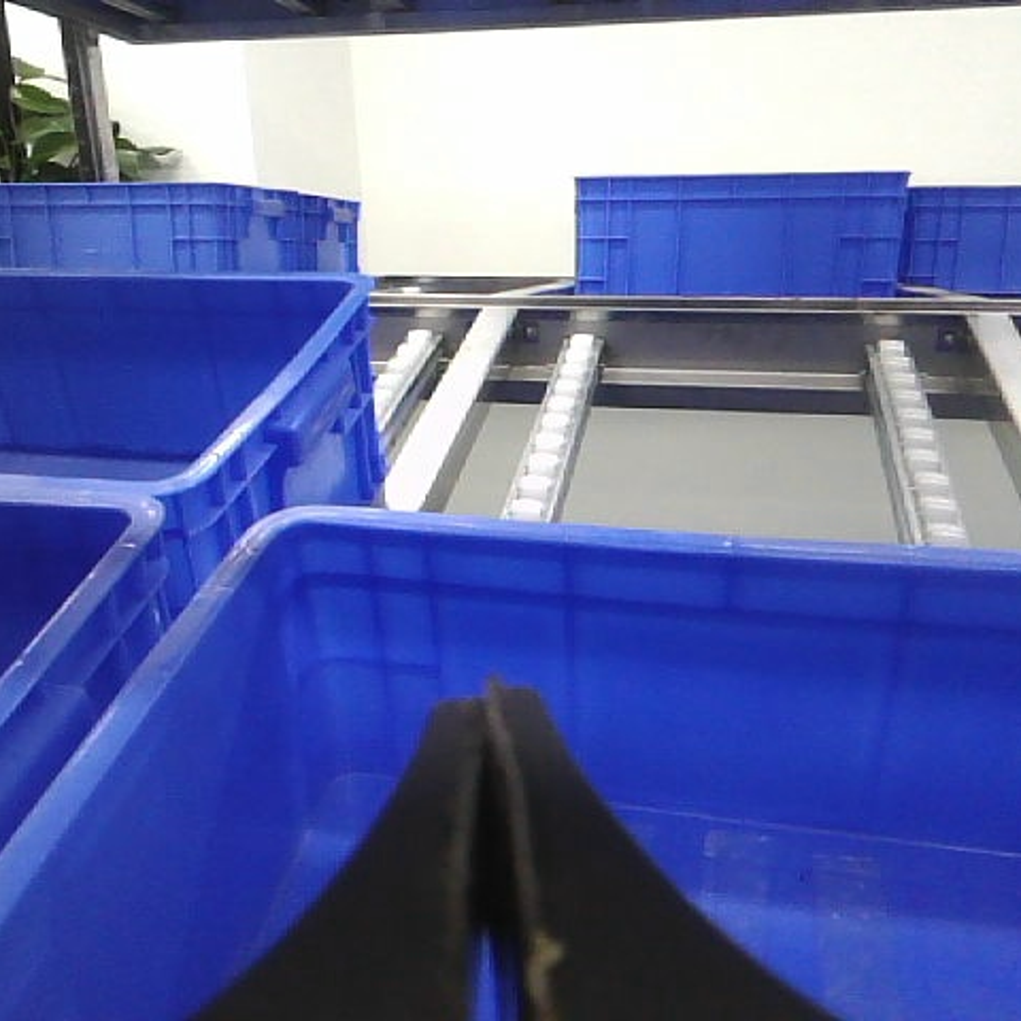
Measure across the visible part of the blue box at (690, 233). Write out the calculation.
Real size: about 42.4 cm
Endpoints: (577, 233), (900, 233)
Size in the image = 900 - 577 = 323 px
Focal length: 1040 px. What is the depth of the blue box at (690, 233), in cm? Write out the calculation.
Depth = focal length * real size / size in the image = 1040 * 42.4 / 323 = 136.5 cm
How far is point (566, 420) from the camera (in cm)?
93.7
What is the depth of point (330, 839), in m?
0.525
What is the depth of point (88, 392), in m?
0.875
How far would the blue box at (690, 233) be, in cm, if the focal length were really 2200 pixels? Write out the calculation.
Depth = focal length * real size / size in the image = 2200 * 42.4 / 323 = 288.8 cm
